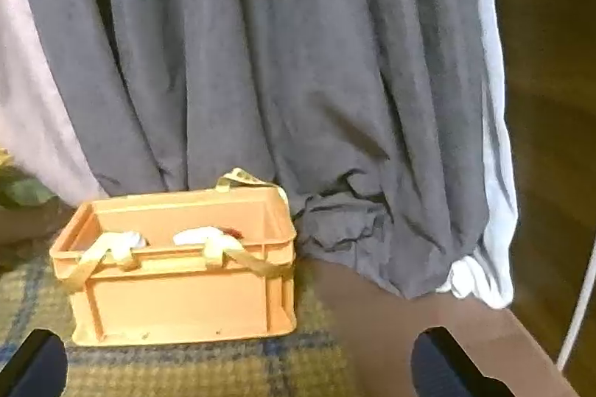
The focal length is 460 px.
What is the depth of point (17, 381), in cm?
8.3
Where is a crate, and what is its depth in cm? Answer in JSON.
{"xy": [163, 292], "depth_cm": 53.6}
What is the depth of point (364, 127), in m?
0.620
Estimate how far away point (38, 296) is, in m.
0.667
